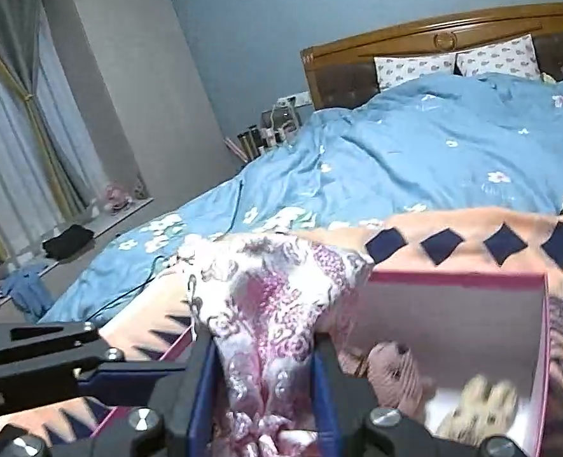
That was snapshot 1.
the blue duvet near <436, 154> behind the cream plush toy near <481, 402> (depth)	86 centimeters
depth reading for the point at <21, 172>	217 centimeters
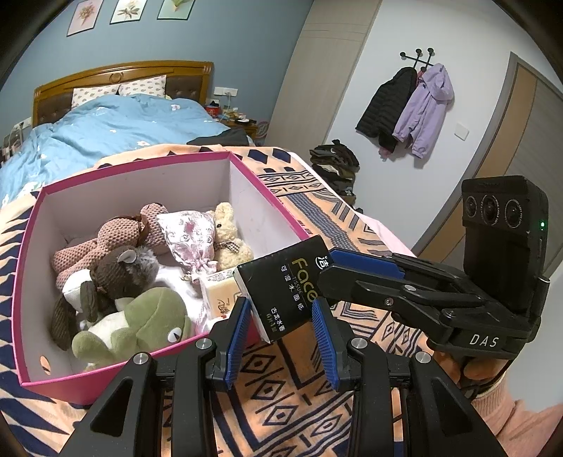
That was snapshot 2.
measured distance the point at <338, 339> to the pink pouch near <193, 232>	21 centimeters
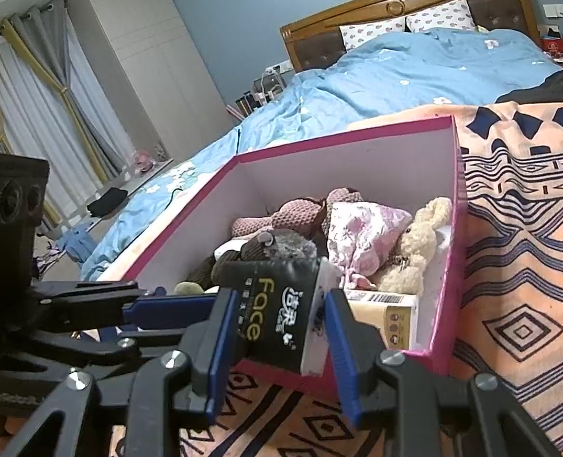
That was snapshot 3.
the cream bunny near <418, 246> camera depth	25 centimeters
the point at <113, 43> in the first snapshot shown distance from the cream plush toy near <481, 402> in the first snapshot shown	278 centimeters
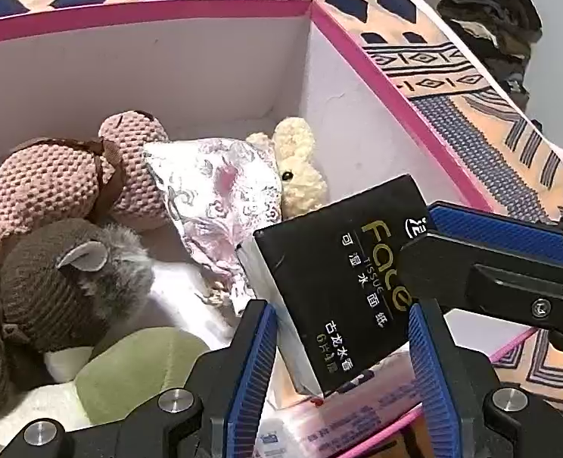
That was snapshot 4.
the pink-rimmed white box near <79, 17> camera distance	22 centimeters
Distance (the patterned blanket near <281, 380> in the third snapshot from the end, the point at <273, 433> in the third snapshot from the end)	6 centimeters
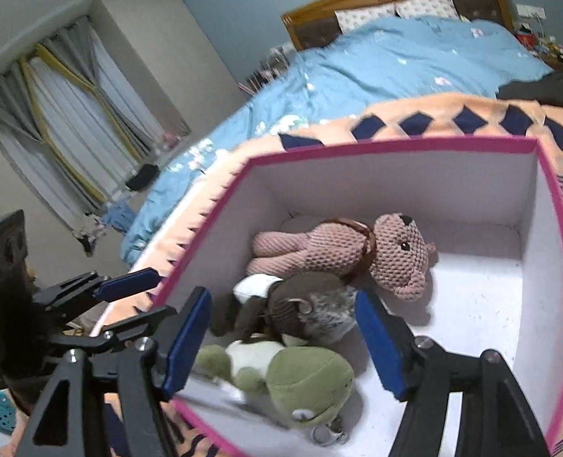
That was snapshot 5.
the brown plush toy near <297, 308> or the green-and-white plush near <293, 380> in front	the green-and-white plush
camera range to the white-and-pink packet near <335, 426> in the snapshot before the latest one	17 centimeters
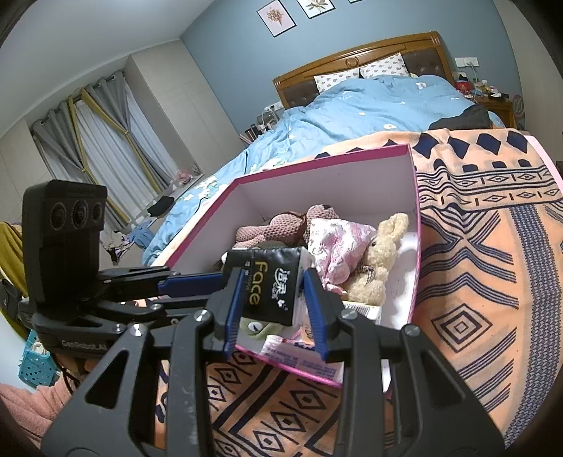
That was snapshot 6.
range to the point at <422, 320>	16 centimeters
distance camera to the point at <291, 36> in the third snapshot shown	213 centimeters
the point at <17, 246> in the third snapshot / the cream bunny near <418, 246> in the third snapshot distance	28 centimeters
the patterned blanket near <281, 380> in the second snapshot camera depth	21 centimeters
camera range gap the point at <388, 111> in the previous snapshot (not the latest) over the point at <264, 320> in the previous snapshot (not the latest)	18 centimeters
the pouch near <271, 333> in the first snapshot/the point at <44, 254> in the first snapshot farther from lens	the point at <44, 254> in the first snapshot
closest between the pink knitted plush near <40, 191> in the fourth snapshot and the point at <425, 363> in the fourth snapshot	the point at <425, 363> in the fourth snapshot
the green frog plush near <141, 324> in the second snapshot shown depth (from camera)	15 centimeters
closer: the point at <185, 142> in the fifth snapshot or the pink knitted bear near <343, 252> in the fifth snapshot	the pink knitted bear near <343, 252> in the fifth snapshot
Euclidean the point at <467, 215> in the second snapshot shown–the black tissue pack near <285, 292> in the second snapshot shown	16 centimeters
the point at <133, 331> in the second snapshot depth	14 centimeters
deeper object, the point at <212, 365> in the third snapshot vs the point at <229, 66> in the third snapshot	the point at <229, 66> in the third snapshot
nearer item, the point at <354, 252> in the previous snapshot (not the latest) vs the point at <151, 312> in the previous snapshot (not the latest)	the point at <151, 312> in the previous snapshot (not the latest)
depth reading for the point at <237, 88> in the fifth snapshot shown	260 centimeters
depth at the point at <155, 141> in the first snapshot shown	258 centimeters
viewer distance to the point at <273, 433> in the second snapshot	16 centimeters
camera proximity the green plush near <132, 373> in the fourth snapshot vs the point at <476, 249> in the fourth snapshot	the point at <476, 249> in the fourth snapshot
